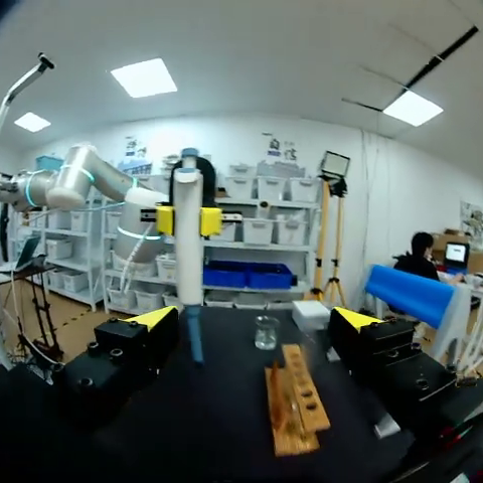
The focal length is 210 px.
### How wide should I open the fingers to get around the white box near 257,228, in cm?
roughly 25.4 centimeters

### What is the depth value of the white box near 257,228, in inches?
About 75.2 inches.

